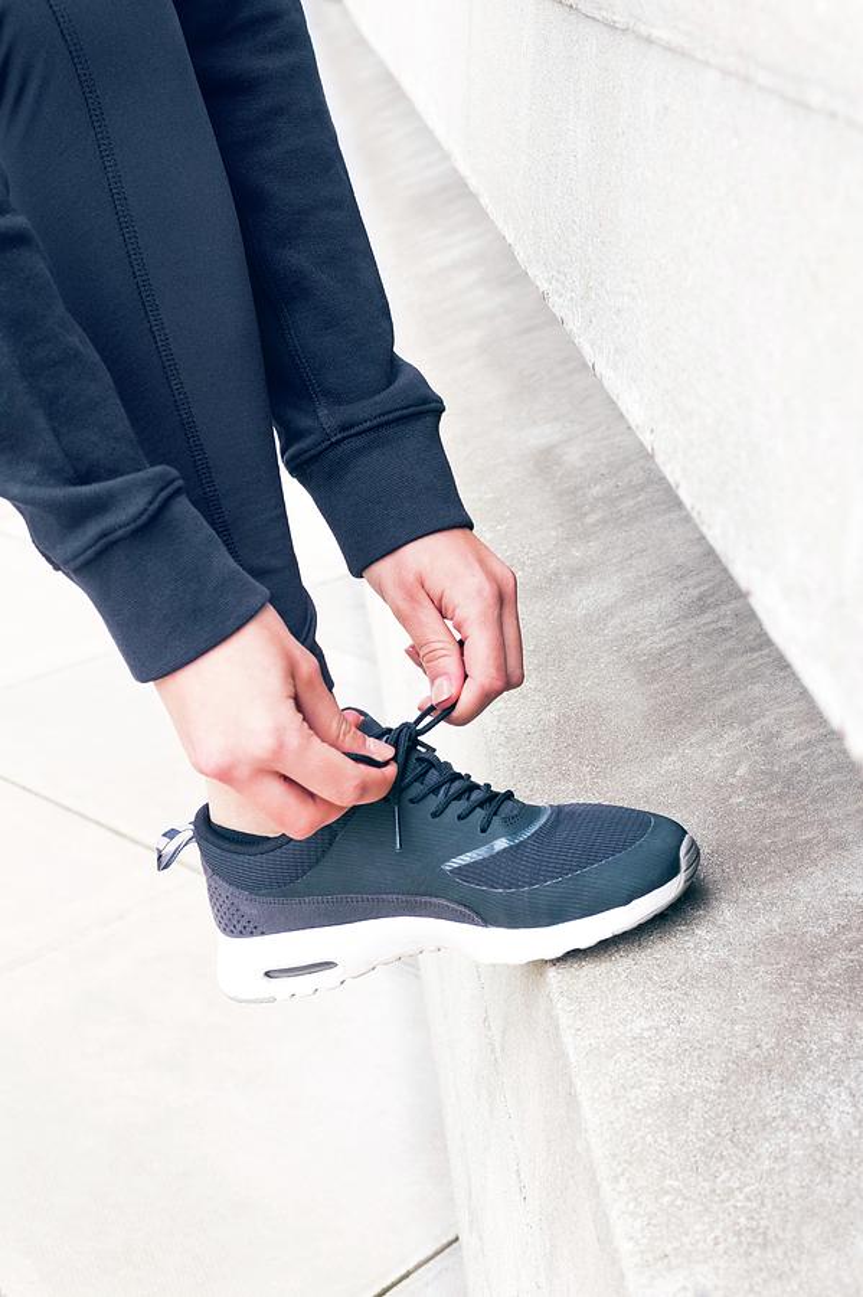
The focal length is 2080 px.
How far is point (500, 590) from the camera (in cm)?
111.7
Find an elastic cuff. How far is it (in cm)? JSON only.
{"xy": [169, 590], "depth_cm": 97.1}
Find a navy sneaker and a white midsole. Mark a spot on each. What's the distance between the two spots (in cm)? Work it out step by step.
Navy sneaker: pixel (430, 876), depth ≈ 114.9 cm
White midsole: pixel (417, 940), depth ≈ 118.3 cm
Offset across the image ≈ 4.0 cm
Depth offset = 118.3 − 114.9 = 3.4 cm
Distance = √(offset across the image² + depth offset²) = √(4.0² + 3.4²) = 5.2 cm
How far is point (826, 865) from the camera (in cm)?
108.1
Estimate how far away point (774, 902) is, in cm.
106.9
